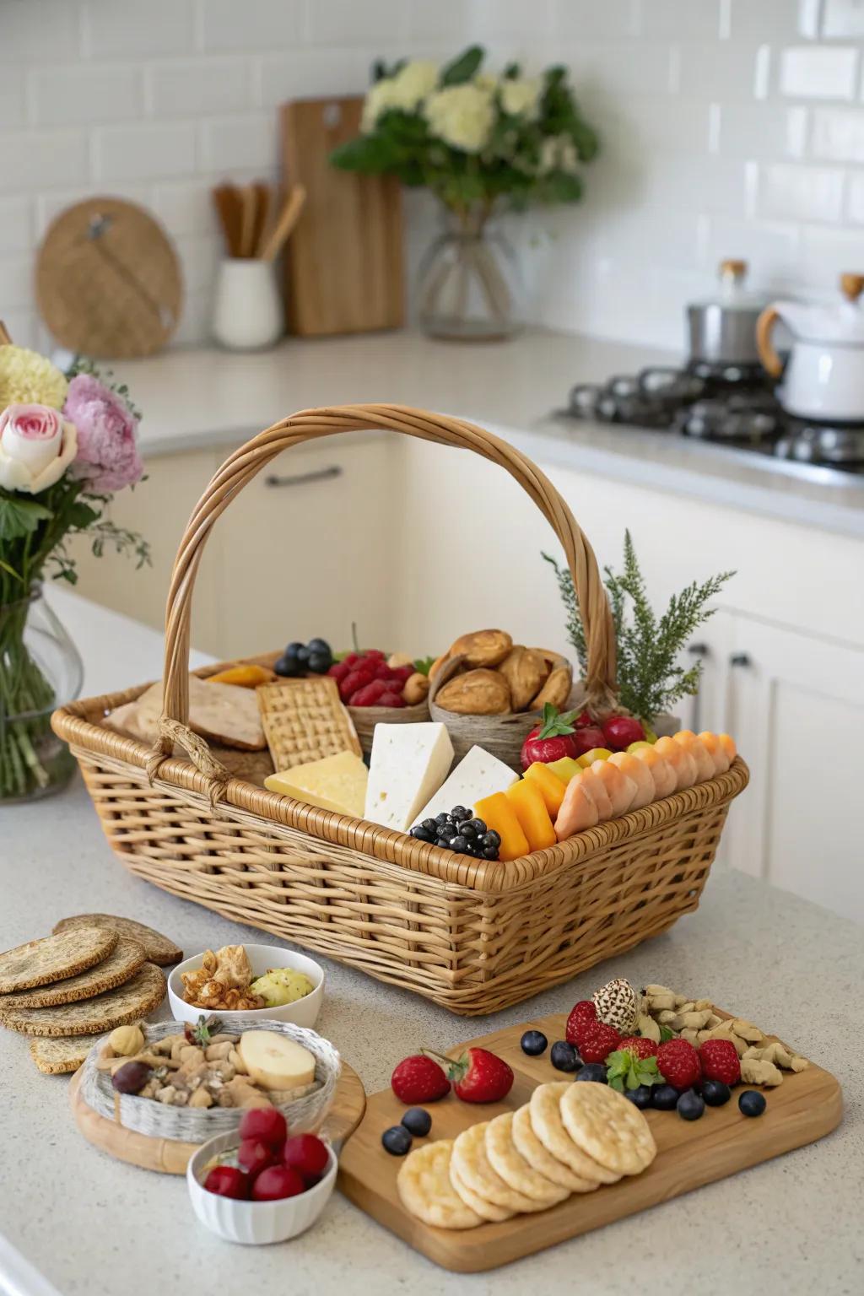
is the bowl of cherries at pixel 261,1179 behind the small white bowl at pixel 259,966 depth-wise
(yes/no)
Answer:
no
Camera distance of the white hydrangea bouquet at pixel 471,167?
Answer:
It's 318.6 cm away.
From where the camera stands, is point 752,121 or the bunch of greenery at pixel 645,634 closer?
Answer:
Going with the bunch of greenery at pixel 645,634.
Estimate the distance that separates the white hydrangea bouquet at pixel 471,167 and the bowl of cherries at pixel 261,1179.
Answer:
It comes to 211.0 cm.
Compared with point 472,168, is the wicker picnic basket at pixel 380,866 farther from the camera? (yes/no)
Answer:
no
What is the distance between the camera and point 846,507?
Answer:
I'd say 230.2 cm.
